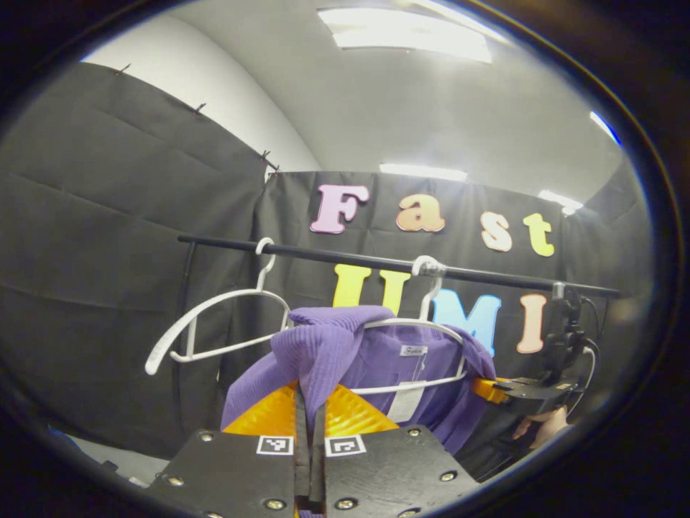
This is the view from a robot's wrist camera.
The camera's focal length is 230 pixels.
Input: Determine the distance from the spot at pixel <416, 196> to the black rail at <388, 262>. Tell me briefly.
Output: I'd say 90.3cm.
Input: Is the black rail at <388, 262> in front of the spot at pixel <279, 323>, as seen from the camera?
Output: yes
Input: How far is the spot at pixel <302, 291> from me, looking through this camera? Tell me briefly.
Output: That's 101.9cm.
